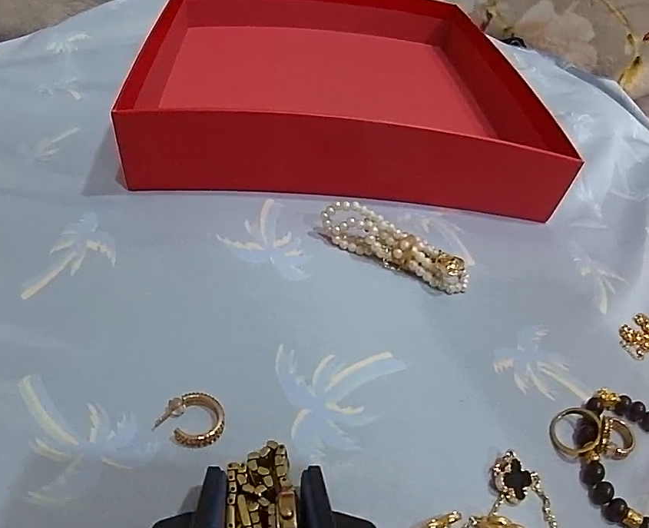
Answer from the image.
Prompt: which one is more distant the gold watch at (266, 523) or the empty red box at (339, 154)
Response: The empty red box.

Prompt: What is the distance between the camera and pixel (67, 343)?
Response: Approximately 14.8 cm.

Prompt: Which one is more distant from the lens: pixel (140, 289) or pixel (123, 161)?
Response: Pixel (123, 161).

